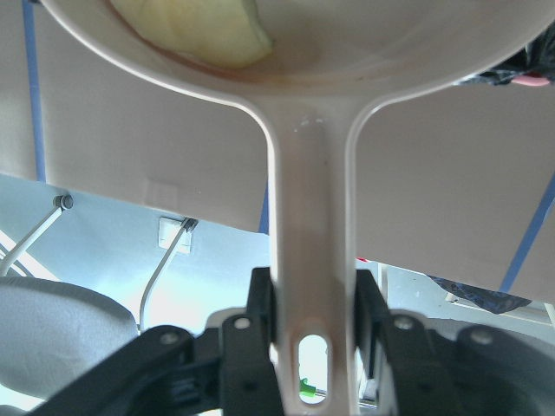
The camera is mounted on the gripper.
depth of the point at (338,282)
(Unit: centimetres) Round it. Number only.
14
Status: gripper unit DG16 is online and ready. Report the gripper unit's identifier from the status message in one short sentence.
The gripper unit's identifier is DG16.
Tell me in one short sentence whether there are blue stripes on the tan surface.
Yes, the tan surface has blue stripes on it.
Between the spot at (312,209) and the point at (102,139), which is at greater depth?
point at (102,139)
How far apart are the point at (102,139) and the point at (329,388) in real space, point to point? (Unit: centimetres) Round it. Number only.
40
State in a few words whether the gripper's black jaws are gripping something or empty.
Gripping a pale handle
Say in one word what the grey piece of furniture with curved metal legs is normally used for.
Sitting
